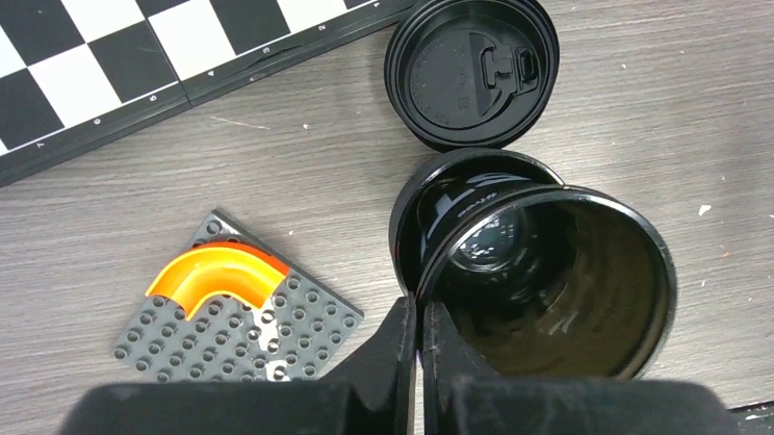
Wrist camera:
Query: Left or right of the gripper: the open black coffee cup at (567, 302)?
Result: right
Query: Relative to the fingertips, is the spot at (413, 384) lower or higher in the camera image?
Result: lower
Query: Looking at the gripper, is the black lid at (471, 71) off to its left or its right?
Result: right
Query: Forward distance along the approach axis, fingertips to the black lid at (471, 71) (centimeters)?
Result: 15.1
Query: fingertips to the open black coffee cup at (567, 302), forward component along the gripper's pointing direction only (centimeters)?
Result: 1.5
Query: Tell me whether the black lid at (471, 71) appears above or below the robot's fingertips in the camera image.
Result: above
